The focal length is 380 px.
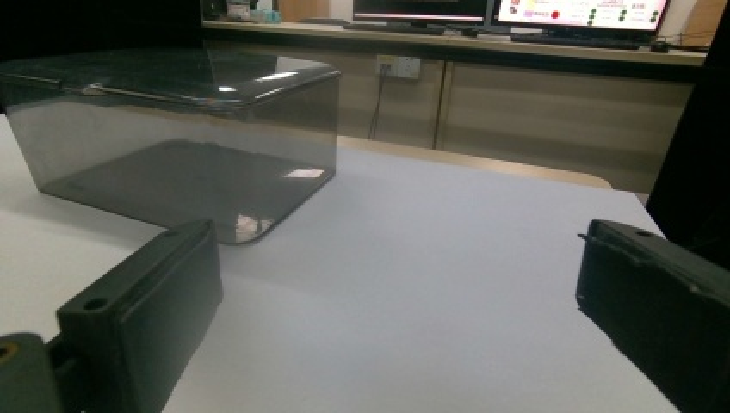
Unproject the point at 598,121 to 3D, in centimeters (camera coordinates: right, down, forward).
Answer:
(85.2, -30.7, 135.3)

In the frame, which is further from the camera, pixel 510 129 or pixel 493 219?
pixel 510 129

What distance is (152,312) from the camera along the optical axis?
6.4 centimetres

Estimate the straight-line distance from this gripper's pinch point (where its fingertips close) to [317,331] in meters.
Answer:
0.111

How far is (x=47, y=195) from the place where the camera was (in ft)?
1.033

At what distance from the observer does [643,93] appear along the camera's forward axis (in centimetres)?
127.1

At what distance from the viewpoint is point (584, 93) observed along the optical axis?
4.346 feet

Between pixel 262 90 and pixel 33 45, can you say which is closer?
pixel 262 90

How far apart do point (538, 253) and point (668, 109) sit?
1.402 m

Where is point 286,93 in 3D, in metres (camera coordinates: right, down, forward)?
(-0.053, -0.077, 0.257)

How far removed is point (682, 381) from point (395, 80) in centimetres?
150.0

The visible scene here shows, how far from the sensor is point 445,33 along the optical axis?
60.43 inches

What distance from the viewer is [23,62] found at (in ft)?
0.926

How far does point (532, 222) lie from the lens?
0.308 meters

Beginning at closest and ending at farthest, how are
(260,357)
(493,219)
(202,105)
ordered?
(260,357) → (202,105) → (493,219)

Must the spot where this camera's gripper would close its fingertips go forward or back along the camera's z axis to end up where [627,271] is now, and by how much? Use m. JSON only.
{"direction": "back", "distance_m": 0.037}

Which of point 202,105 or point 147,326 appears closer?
point 147,326

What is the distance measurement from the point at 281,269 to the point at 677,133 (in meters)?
1.202

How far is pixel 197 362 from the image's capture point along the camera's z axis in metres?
0.179

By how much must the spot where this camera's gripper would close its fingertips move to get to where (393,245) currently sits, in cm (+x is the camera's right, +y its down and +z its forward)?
(1.2, 2.2, 16.0)

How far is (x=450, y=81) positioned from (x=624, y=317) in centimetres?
147.8

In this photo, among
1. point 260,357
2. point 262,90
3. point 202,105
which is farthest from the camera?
point 262,90

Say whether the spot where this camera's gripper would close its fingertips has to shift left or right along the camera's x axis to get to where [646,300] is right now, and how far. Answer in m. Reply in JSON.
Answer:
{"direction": "right", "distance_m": 0.046}

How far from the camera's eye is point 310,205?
0.321 meters

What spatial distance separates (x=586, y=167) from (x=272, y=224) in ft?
4.888

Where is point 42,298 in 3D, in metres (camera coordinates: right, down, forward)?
(-0.183, 0.053, 0.211)

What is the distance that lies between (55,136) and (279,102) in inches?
6.89
